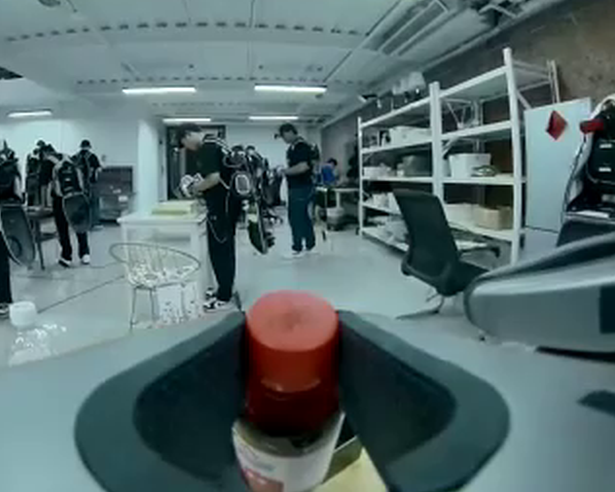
what is distance of the spot at (65, 35) to the camera -> approximately 2.31 metres
How far off is the spot at (423, 150) from whoever took this picture? -> approximately 3.68 metres
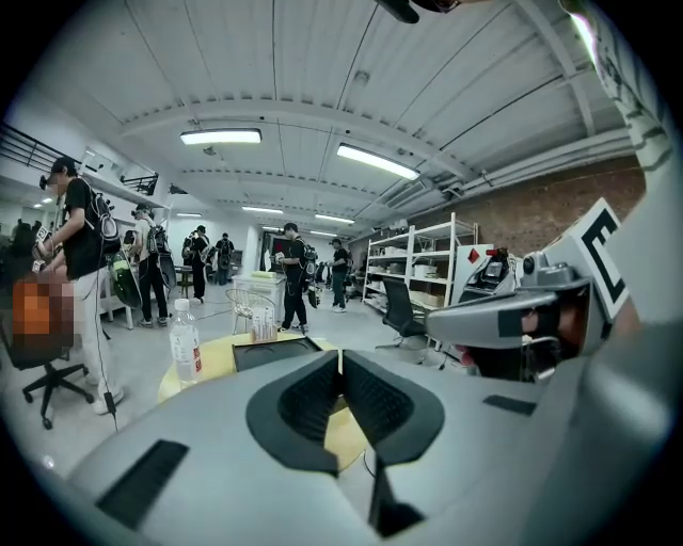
what is distance of the spot at (318, 331) to the camera -> approximately 2.48 metres
How far off is the spot at (402, 186) from whoever took this picture? -> approximately 2.99 metres
